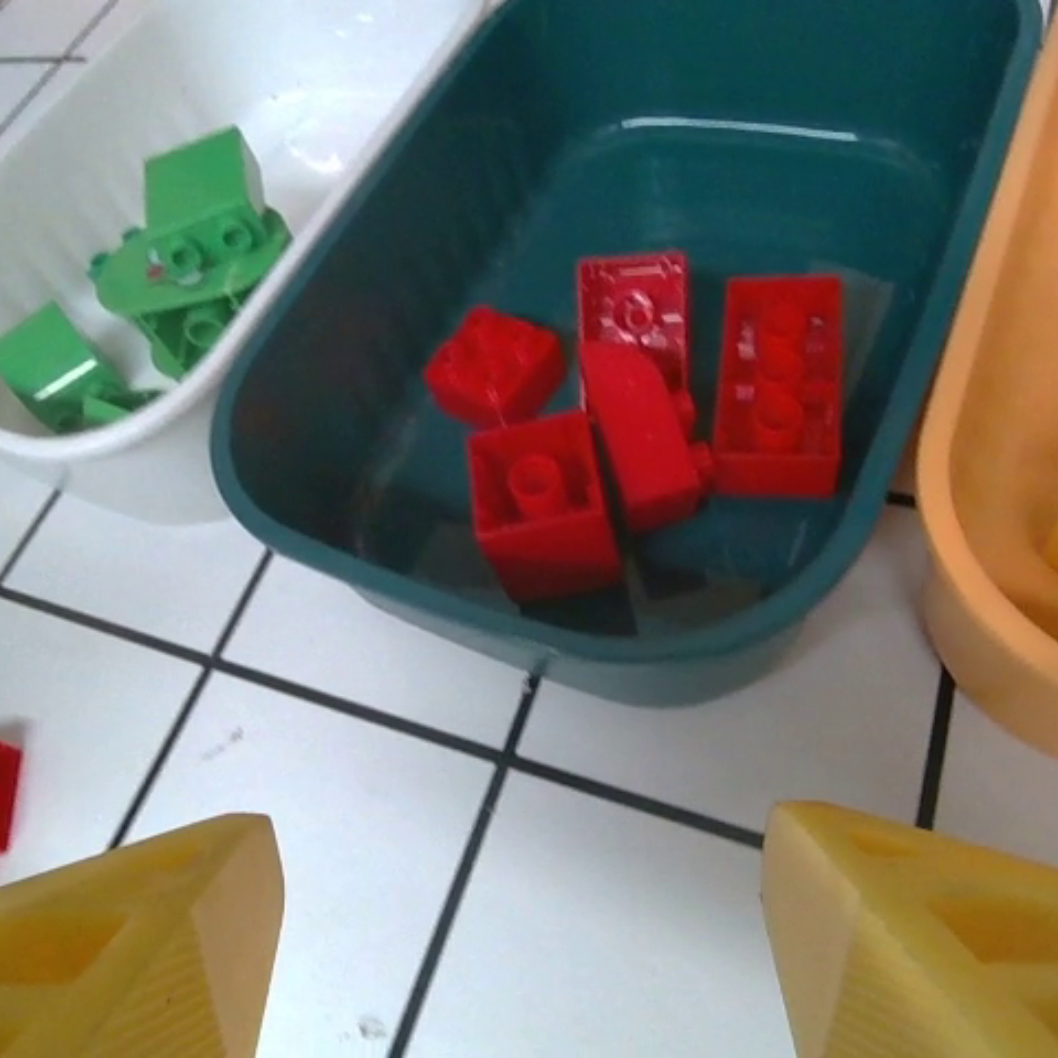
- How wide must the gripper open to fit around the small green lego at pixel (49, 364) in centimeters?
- Approx. 3.2 centimetres
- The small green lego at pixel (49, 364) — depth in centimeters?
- Approx. 31.4 centimetres
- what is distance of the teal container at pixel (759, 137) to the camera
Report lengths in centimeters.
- Approx. 31.3 centimetres
